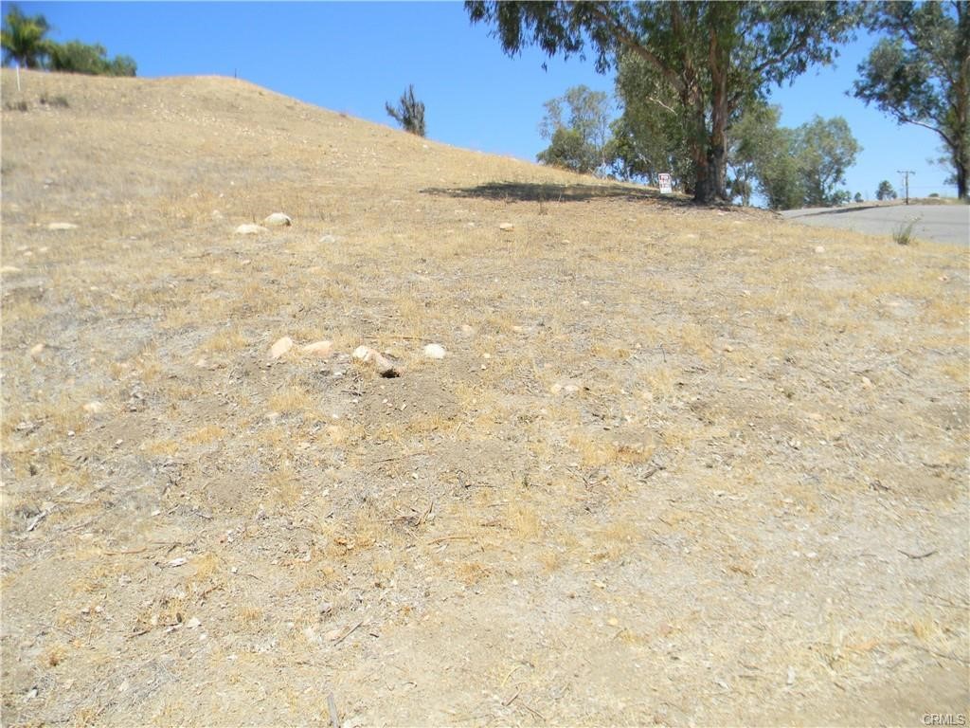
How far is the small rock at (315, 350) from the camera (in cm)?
525.0
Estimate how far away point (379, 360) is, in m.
5.027
